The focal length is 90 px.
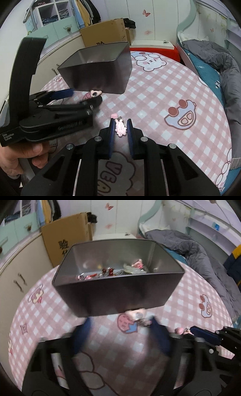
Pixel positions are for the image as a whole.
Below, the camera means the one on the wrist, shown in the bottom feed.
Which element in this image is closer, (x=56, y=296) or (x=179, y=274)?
(x=179, y=274)

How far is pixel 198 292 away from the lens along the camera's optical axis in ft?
0.523

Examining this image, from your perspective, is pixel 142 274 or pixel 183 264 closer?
pixel 142 274

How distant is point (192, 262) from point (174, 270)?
909mm

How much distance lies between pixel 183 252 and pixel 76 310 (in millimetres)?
1205

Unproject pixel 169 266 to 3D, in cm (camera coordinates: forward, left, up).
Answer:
(11.4, -6.7, 3.7)

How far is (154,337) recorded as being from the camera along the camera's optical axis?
0.105 metres

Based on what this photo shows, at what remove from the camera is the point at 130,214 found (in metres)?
1.086

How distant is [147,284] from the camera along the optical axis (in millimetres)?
88

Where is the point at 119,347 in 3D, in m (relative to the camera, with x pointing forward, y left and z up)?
(0.098, 0.003, -0.066)

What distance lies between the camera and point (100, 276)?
16.4 cm

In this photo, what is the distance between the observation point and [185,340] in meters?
0.063

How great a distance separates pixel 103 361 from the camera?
0.086 metres

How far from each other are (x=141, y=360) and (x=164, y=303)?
0.089 metres

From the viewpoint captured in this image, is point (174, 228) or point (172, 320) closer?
point (172, 320)

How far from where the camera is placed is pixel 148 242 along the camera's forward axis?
141mm

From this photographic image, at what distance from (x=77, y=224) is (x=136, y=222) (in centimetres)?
107.6
